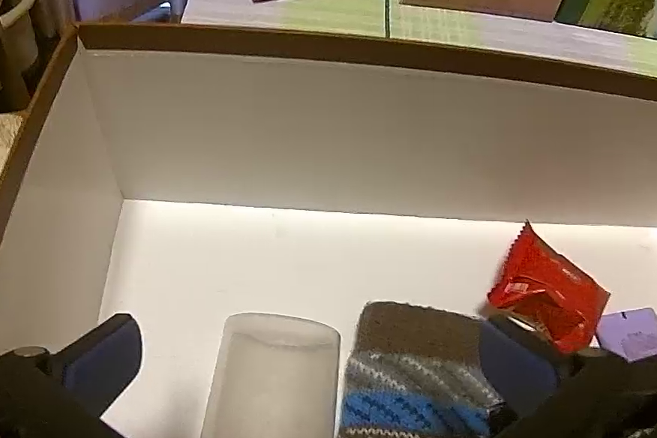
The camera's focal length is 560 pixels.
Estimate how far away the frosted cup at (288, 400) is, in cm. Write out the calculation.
Real size ≈ 5.3 cm
Edge pixels: (209, 392), (336, 405)
Size in the image = √((336 − 209)² + (405 − 392)²) = 128 px
Distance = focal length × real size / size in the image = 560 × 5.3 / 128 = 23.2 cm
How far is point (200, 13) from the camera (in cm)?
38.6
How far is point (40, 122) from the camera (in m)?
0.175
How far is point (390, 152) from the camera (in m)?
0.251
